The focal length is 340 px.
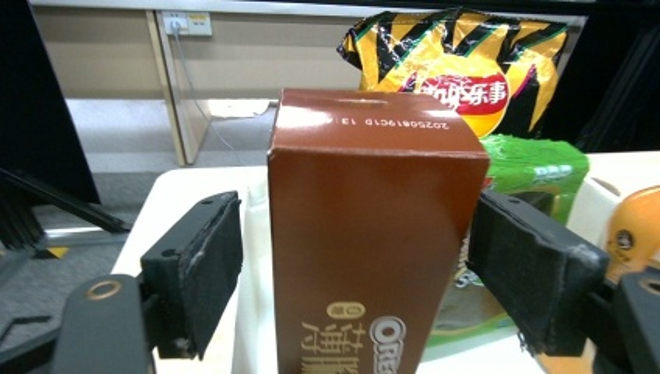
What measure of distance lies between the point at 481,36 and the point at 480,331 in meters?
0.197

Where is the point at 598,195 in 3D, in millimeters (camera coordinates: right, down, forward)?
(221, 6, 275)

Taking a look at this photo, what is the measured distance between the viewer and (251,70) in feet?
4.677

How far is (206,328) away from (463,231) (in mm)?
64

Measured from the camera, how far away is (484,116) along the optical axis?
0.209m

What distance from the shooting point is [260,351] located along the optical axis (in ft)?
0.738

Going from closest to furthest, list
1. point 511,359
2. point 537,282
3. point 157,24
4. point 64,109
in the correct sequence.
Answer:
point 537,282 < point 511,359 < point 64,109 < point 157,24

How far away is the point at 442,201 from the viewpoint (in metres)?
0.078

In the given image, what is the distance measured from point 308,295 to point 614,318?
0.233 feet

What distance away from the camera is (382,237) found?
0.091 m

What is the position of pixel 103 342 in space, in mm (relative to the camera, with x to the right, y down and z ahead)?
(-34, 23, 50)

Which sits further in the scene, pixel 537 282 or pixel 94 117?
pixel 94 117

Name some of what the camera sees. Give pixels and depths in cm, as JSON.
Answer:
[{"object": "orange-drink bottle", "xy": [634, 226], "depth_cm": 16.6}, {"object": "yellow-black chips bag", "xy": [458, 70], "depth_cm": 20.8}, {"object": "tall brown biscuit box", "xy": [366, 234], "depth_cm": 9.0}, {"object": "green packet", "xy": [537, 159], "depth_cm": 20.3}]

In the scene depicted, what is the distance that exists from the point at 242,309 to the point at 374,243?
0.125 metres

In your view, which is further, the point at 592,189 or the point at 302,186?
the point at 592,189

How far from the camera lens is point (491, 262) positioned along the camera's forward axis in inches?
3.49

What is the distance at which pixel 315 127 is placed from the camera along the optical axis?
71 millimetres

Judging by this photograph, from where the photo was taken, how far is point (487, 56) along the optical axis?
217mm
